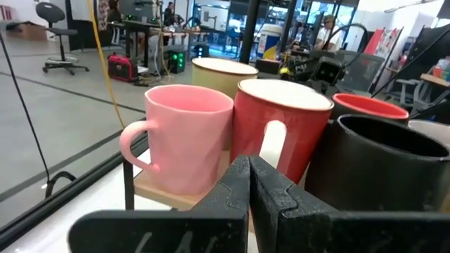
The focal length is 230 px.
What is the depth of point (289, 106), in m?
0.186
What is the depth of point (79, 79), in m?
3.794
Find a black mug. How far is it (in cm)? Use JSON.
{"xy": [378, 171], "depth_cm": 16.9}
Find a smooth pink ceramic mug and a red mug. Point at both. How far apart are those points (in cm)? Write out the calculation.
Smooth pink ceramic mug: at (186, 126), depth ≈ 20.6 cm
Red mug: at (282, 109), depth ≈ 18.7 cm
Offset across the image ≈ 8.3 cm
Depth offset = 20.6 - 18.7 = 1.9 cm
Total distance = sqrt(offset across the image^2 + depth offset^2) = sqrt(8.3^2 + 1.9^2) = 8.5 cm
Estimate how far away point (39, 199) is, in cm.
151.3
